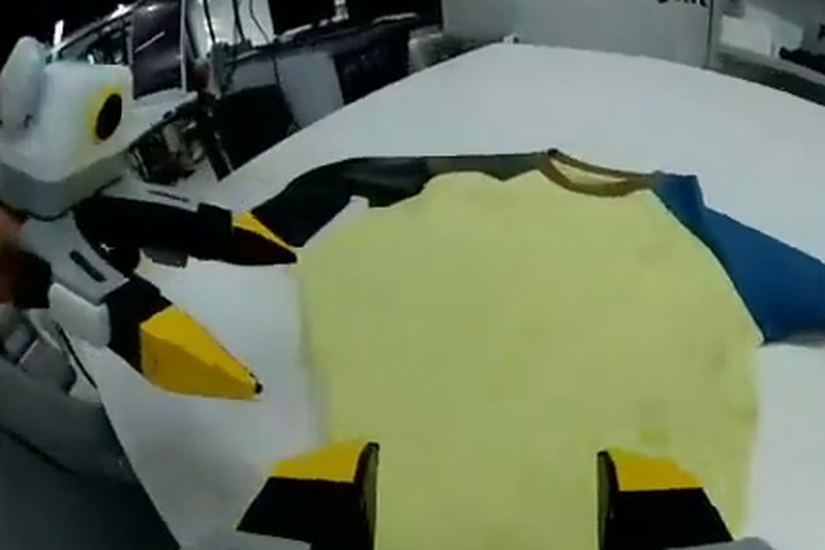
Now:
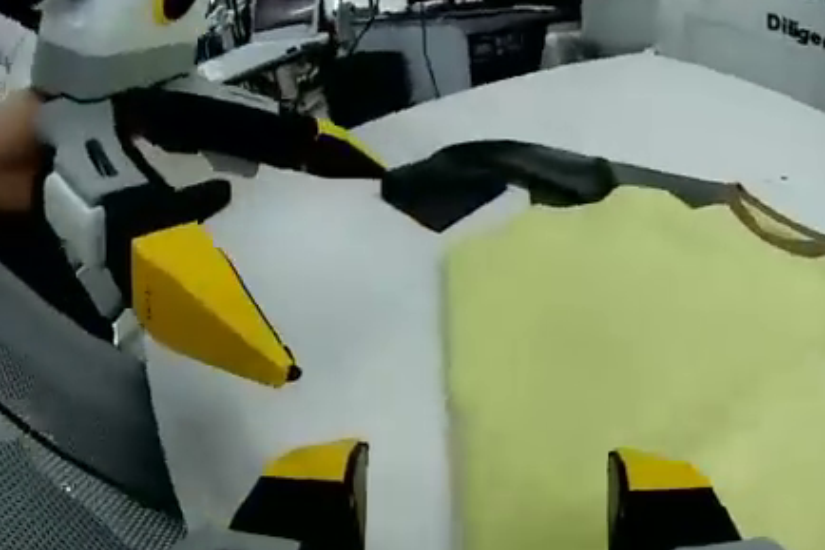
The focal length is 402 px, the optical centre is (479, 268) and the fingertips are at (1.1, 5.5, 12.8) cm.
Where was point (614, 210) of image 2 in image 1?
[432, 197]
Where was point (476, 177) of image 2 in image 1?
[322, 195]
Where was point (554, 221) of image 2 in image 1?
[381, 218]
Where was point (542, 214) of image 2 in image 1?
[373, 214]
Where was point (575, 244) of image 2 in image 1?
[402, 233]
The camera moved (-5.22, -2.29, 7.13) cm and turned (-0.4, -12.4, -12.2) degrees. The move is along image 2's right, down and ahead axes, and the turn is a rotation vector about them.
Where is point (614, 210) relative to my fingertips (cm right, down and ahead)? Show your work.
Same point in image 1: (432, 197)
Lens distortion: too large to triangulate
Estimated depth: about 30.0 cm
Right of the camera: about 10.6 cm
Down from the camera: about -4.5 cm
Offset = (right, down, depth) - fingertips = (10.6, -4.5, 30.0) - (1.1, 5.5, 12.8) = (9.5, -10.0, 17.2) cm
If I closed now, would that point be between the fingertips? no
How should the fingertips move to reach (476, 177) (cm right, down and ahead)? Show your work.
Same point in image 1: (322, 195)
Lens distortion: too large to triangulate
Estimated depth: about 35.2 cm
Right of the camera = (x - centre x) * depth / focal length = (476 - 479) * 35.2 / 402 = -0.3 cm
Down from the camera = (y - centre y) * depth / focal length = (177 - 268) * 35.2 / 402 = -8.0 cm
Offset = (right, down, depth) - fingertips = (-0.3, -8.0, 35.2) - (1.1, 5.5, 12.8) = (-1.4, -13.5, 22.4) cm
If I closed now, would that point be between the fingertips? no
